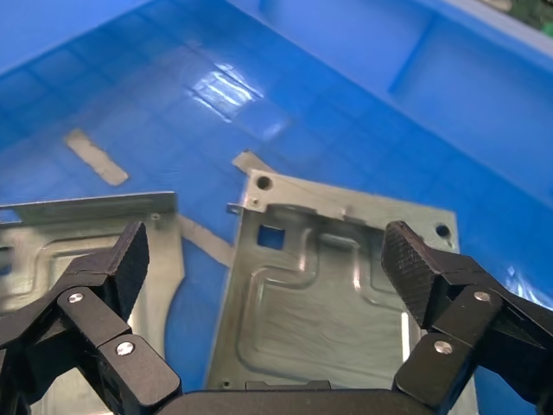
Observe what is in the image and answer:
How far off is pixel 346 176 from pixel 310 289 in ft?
0.311

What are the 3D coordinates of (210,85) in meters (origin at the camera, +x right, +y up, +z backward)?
(-0.052, 0.095, -0.290)

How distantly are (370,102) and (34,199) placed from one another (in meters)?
0.251

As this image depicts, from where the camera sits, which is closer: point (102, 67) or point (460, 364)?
point (460, 364)

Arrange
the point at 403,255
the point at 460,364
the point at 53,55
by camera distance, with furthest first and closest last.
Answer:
the point at 53,55 > the point at 403,255 > the point at 460,364

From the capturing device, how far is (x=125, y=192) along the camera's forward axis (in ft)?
0.770

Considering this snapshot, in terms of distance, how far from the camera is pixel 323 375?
18.6 centimetres

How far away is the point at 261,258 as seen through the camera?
0.216 meters

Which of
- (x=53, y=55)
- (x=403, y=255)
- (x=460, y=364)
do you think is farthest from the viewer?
(x=53, y=55)

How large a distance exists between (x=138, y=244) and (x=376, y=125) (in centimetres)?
21.9

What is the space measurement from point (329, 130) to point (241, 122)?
0.218 feet

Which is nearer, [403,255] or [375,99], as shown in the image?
[403,255]

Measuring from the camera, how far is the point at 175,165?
252 millimetres

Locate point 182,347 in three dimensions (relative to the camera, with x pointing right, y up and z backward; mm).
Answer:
(-50, -75, -196)

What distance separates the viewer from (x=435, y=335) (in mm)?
85

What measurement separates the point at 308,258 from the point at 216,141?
4.26 inches

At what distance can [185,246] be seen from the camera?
22.4 cm

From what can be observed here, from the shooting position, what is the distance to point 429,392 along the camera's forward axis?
7.1 centimetres

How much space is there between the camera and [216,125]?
10.76 inches

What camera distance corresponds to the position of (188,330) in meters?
0.201

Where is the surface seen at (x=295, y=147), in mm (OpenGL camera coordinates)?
(13, 43, -276)

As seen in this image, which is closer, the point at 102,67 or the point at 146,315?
the point at 146,315

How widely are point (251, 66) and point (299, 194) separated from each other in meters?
0.140
